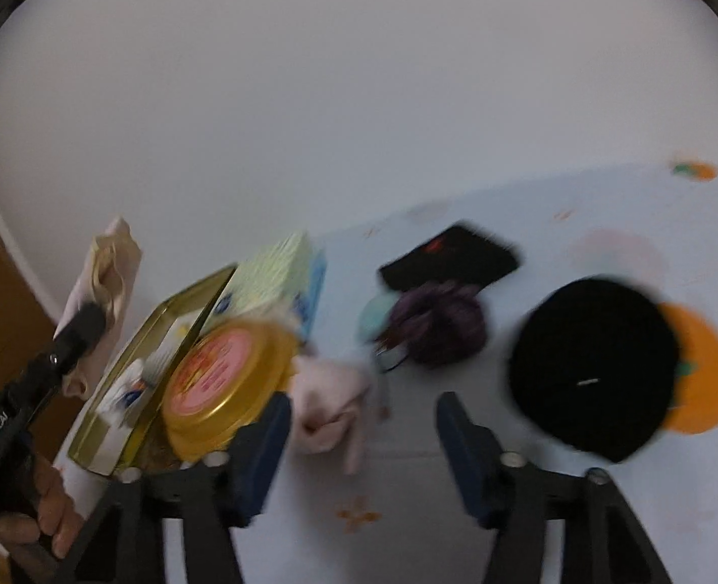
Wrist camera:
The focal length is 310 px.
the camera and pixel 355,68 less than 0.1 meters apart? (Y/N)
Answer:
N.
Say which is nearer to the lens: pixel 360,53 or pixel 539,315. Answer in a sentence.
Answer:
Pixel 360,53 and pixel 539,315 differ in depth, and the closer of them is pixel 539,315.
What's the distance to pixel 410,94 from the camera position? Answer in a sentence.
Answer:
The distance from the camera to pixel 410,94 is 0.284 meters.
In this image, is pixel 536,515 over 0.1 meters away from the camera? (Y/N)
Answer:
N.
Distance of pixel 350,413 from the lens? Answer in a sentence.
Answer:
Pixel 350,413 appears at a camera distance of 0.153 meters.
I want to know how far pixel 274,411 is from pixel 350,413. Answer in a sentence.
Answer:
The distance from pixel 274,411 to pixel 350,413 is 0.066 meters.
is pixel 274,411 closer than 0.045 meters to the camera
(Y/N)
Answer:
N.
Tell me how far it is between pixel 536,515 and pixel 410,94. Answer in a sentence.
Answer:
Pixel 410,94 lies at a distance from pixel 536,515 of about 0.355 meters.
